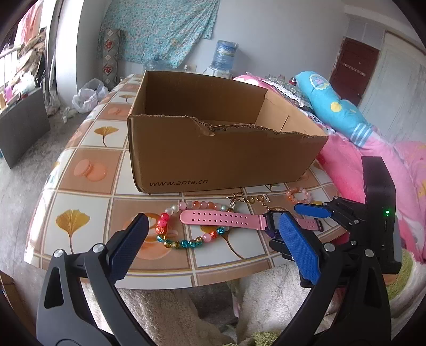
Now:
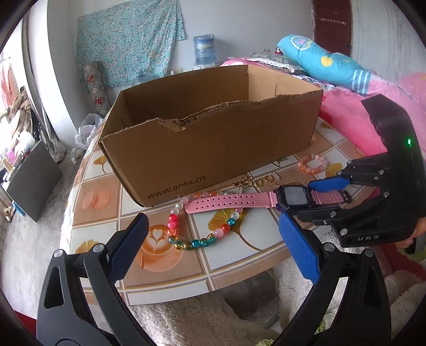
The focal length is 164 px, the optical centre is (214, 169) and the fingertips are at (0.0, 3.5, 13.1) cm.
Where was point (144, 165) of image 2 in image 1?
[162, 155]
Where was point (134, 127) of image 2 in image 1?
[170, 117]
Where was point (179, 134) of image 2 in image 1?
[205, 137]
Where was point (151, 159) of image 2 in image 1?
[171, 151]
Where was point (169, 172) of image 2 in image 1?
[181, 167]
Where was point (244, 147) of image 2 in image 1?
[250, 165]
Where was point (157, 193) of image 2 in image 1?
[160, 183]
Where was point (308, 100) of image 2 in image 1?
[314, 143]
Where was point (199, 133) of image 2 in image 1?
[222, 143]
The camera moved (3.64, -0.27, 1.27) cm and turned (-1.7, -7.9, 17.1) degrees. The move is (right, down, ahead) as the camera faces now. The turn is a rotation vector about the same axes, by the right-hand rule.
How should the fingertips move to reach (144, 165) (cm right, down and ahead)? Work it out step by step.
Match in image 1: (162, 155)
Lens distortion: small
With the camera's turn undone = (162, 155) rotated by (1.7, 7.9, -17.1) degrees = (183, 163)
Disparity in x = 183 - 144 = 39 px
Pixels from centre = 183 - 214 = -31 px
Depth = (focal length * move right - pixels from centre * move ahead) / disparity = (164 * 3.64 - (-31) * 1.27) / 39 = (596.96 - (-39.37)) / 39 = 636.33 / 39 = 16.3 cm
Right of the camera ~ -7.4 cm
Down from the camera ~ -0.4 cm
Offset = (right, down, depth) - fingertips = (-7.4, -0.4, 16.3) - (0.0, 3.5, 13.1) = (-7.4, -3.9, 3.2) cm
Between the fingers? no
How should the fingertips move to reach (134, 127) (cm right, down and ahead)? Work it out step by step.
Match in image 1: (170, 117)
Lens distortion: too large to triangulate
Estimated depth ~ 12.4 cm
Right of the camera ~ -6.8 cm
Down from the camera ~ -3.6 cm
Offset = (right, down, depth) - fingertips = (-6.8, -3.6, 12.4) - (0.0, 3.5, 13.1) = (-6.8, -7.1, -0.7) cm
Between the fingers? no
